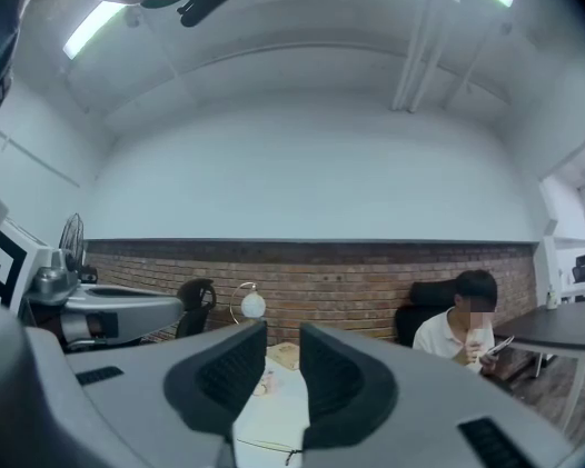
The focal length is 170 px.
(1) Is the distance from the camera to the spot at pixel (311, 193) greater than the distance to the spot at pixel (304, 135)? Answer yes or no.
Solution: No.
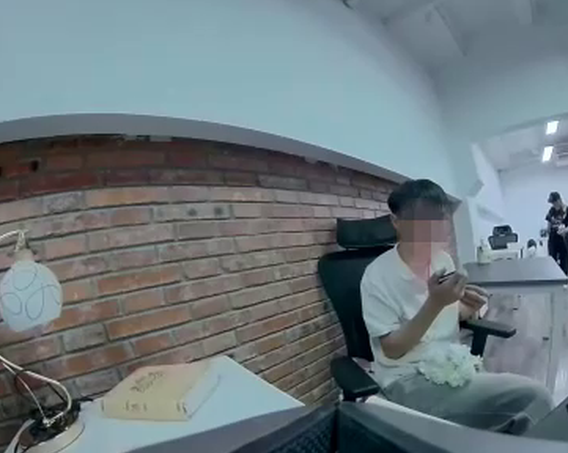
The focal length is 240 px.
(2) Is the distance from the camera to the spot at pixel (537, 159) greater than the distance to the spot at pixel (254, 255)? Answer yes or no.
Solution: Yes.
